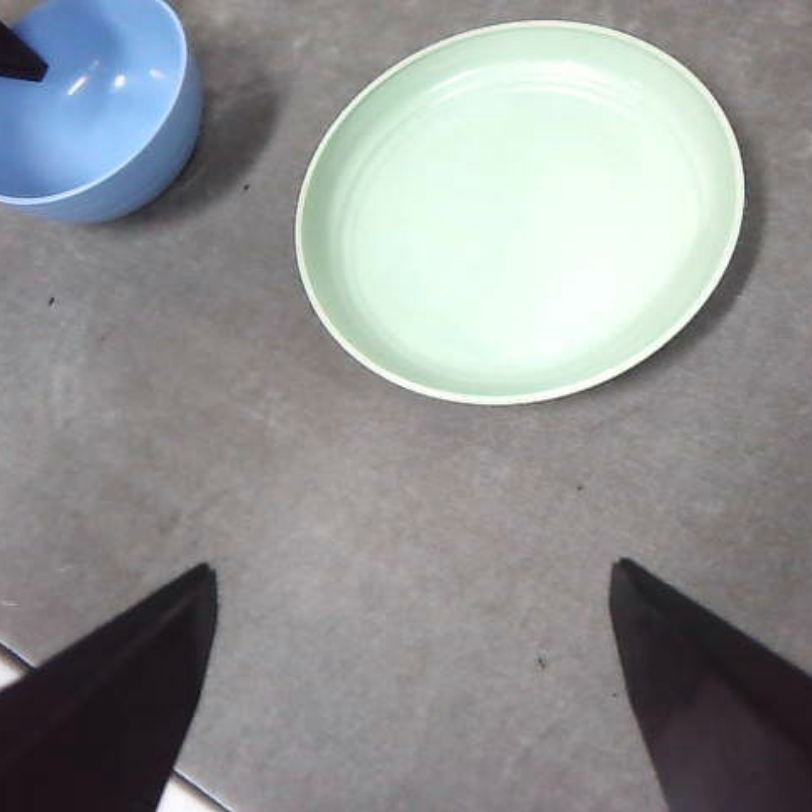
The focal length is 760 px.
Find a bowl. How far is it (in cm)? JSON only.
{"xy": [78, 119], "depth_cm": 45.0}
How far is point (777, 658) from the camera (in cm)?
9.0
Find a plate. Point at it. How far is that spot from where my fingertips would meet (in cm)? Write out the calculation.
Where the fingertips would meet: at (418, 586), depth ≈ 12.3 cm
Plate: at (518, 203), depth ≈ 36.9 cm
Forward = object depth − fingertip depth = 36.9 − 12.3 = 24.6 cm
Right of the fingertips ≈ 5.0 cm
Down from the fingertips ≈ -12.6 cm
Straight-line distance = √(forward² + right² + down²) = √(24.6² + 5.0² + (-12.6)²) = 28.1 cm
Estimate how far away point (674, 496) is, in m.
0.31
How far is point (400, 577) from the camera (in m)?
0.32
